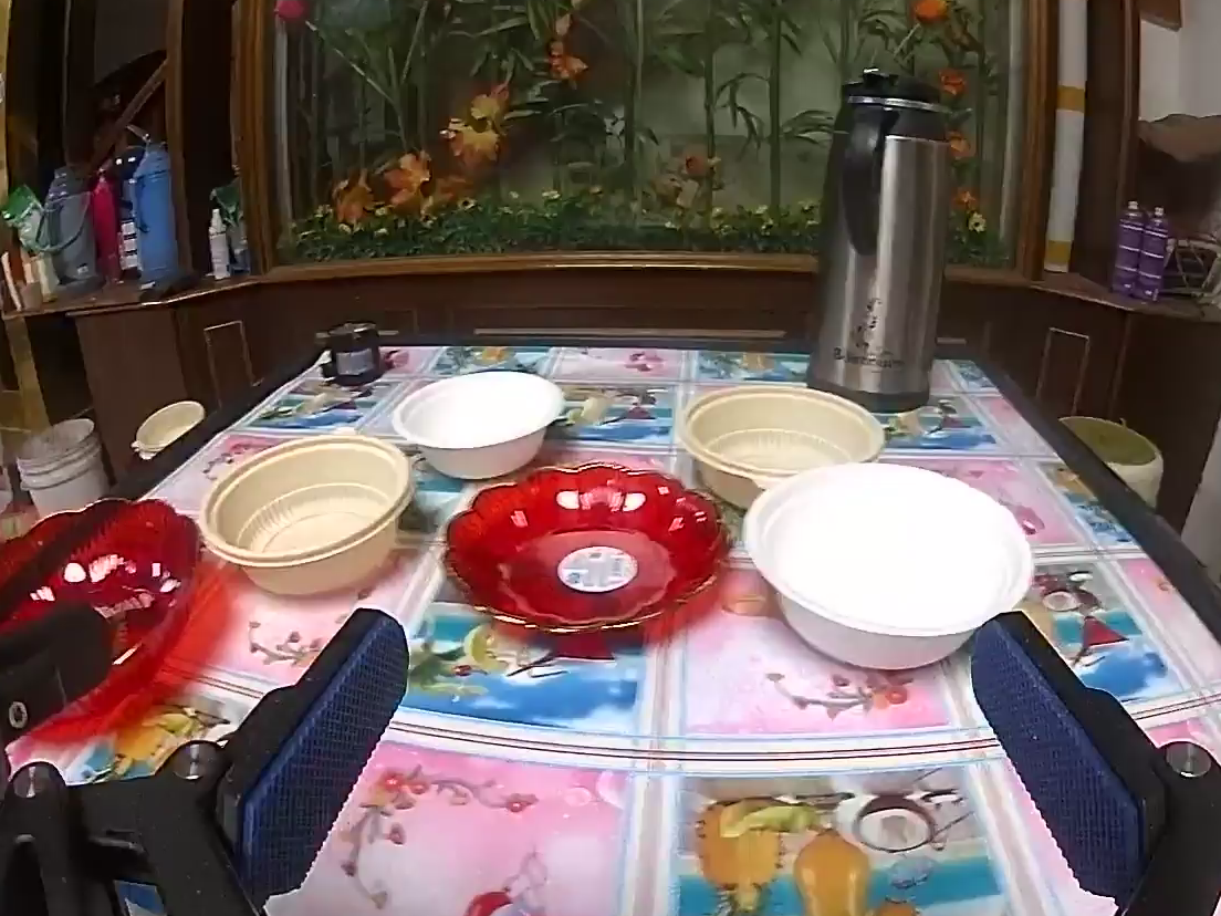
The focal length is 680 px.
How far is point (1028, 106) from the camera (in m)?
1.272
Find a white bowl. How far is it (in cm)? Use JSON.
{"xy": [886, 562], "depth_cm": 38.5}
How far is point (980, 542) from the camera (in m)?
0.348
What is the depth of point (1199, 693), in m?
0.266
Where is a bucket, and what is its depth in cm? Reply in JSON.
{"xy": [1131, 457], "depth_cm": 111.5}
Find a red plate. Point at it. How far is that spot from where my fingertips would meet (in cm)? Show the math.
Where the fingertips would meet: pixel (692, 605), depth ≈ 12.9 cm
Red plate: pixel (591, 547), depth ≈ 40.8 cm
Ahead = object depth - fingertip depth = 40.8 - 12.9 = 27.9 cm
Right of the fingertips ≈ -5.9 cm
Down from the fingertips ≈ 4.2 cm
Straight-line distance = sqrt(ahead^2 + right^2 + down^2) = sqrt(27.9^2 + (-5.9)^2 + 4.2^2) = 28.8 cm
